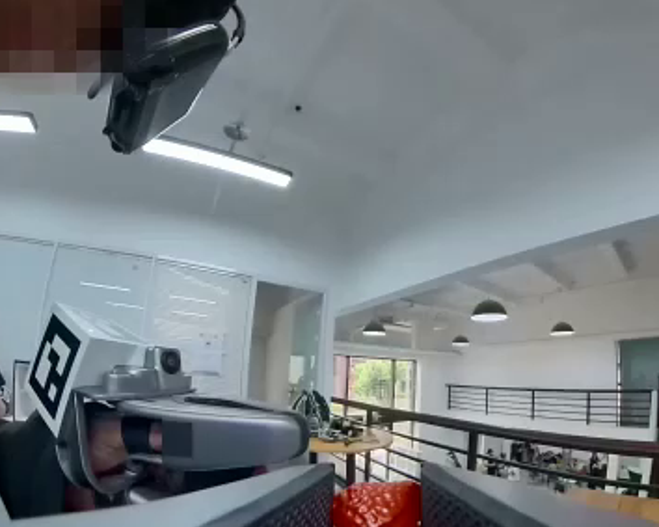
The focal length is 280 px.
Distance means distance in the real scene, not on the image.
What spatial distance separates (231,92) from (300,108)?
57.6 cm

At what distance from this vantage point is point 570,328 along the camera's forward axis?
3.80 meters

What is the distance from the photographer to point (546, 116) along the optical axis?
1.48m

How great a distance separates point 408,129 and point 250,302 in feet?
7.05

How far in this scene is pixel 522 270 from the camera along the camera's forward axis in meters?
4.23

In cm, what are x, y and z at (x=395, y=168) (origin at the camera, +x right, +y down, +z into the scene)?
(63.3, -96.9, 283.9)

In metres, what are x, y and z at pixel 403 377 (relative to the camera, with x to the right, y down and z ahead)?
(1.912, 2.960, 6.858)

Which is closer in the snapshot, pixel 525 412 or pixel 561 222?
pixel 561 222

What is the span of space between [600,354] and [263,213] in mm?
6232

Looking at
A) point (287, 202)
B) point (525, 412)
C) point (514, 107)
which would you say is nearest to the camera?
point (514, 107)

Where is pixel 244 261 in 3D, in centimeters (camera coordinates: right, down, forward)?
(-85.4, -3.5, 291.8)

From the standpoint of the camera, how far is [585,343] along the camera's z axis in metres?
4.08

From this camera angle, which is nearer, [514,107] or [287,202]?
[514,107]

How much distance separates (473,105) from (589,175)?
3.946 ft

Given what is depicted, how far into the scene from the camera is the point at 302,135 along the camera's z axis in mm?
2638

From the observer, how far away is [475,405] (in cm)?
588.2

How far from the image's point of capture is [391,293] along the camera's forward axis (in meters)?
2.42

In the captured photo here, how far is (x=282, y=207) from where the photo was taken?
322.4cm

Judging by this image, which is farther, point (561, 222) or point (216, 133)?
point (216, 133)

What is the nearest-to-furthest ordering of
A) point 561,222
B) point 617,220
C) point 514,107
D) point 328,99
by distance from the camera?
point 617,220, point 561,222, point 514,107, point 328,99

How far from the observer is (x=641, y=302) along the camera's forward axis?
10.741 feet

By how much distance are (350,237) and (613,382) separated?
5472mm

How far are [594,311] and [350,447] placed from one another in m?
5.54
